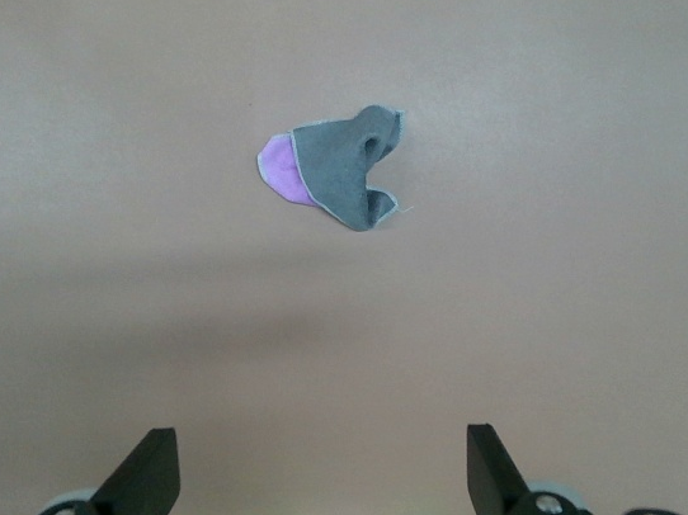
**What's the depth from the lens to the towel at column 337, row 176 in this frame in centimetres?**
62

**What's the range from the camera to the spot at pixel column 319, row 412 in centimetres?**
69

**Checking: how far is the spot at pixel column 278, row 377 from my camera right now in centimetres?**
68

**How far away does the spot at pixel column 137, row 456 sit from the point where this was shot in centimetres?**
13

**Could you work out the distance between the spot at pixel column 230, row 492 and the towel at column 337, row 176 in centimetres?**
48

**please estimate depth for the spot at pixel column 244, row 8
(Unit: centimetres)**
61

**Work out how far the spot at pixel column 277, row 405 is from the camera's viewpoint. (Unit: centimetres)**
69

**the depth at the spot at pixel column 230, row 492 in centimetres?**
72

